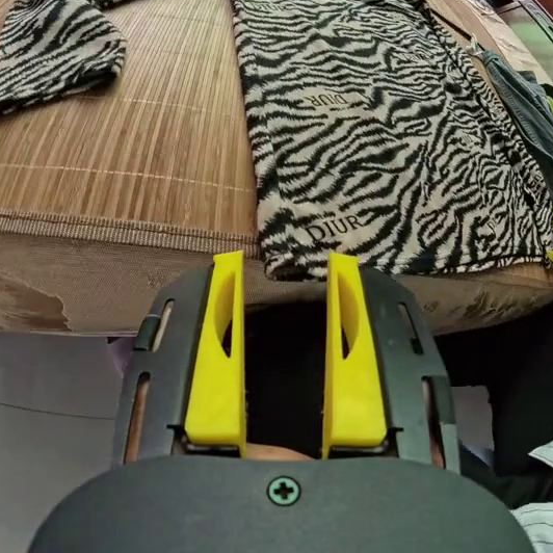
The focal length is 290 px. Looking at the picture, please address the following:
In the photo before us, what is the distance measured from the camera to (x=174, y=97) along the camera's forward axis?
0.24 m

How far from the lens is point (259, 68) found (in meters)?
0.28

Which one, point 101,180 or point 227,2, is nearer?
point 101,180

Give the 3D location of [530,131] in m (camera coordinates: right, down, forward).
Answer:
(0.696, -0.391, 0.556)

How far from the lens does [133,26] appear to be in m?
0.24

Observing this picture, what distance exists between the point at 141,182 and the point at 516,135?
2.668 feet

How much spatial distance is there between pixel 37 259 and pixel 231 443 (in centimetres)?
20.6

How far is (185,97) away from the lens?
241 mm

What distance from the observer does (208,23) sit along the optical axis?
11.05 inches

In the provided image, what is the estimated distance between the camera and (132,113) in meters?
0.22

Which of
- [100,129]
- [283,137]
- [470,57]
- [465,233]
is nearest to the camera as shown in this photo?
[100,129]

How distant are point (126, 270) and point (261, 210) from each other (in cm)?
11.5

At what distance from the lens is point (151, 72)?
233 millimetres

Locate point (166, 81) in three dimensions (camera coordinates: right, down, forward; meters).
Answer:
(-0.109, -0.188, 0.237)

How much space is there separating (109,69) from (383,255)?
31.8 cm

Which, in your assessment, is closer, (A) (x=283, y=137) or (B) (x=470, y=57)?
(A) (x=283, y=137)

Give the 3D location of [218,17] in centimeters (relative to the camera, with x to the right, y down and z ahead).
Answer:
(-8.0, -33.9, 29.1)

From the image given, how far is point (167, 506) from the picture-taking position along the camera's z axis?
45mm

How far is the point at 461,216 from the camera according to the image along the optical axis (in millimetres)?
355

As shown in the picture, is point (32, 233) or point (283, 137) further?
point (283, 137)

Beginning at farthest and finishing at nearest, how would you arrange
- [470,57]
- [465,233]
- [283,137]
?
1. [470,57]
2. [465,233]
3. [283,137]

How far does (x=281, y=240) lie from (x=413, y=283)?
0.553 ft

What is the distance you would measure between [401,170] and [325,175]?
0.12 m
